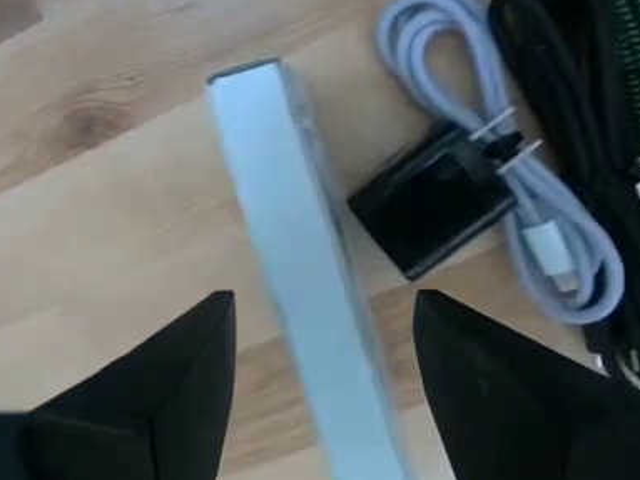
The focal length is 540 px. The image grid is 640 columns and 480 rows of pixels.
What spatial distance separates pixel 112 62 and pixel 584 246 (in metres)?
0.16

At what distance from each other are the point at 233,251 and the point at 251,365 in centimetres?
4.4

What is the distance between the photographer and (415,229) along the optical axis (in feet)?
0.51

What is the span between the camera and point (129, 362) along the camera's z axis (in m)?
0.07

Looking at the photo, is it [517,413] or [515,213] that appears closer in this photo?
[517,413]

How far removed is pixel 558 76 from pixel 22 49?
168mm

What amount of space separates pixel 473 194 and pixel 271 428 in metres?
0.12

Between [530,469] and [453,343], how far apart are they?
0.074 feet

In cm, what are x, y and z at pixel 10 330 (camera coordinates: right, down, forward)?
(-11.5, 3.4, 19.5)

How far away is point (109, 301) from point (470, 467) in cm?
14.6

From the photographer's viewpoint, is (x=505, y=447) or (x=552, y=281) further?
(x=552, y=281)

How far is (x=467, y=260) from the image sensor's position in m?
0.19

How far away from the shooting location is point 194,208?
18.5cm

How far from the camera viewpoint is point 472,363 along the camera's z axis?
0.08 meters

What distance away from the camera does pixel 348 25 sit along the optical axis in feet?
0.56

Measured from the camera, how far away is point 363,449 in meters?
0.11

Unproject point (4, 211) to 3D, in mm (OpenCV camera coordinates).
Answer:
(-112, -10, 183)

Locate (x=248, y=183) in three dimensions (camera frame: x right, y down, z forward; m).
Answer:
(-0.013, -0.010, 0.098)

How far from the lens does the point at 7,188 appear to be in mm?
181

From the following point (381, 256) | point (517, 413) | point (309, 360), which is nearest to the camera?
point (517, 413)

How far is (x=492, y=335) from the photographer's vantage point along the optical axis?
86mm

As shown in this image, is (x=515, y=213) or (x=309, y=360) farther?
(x=515, y=213)

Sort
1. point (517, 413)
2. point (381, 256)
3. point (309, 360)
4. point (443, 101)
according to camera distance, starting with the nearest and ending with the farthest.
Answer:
point (517, 413)
point (309, 360)
point (443, 101)
point (381, 256)
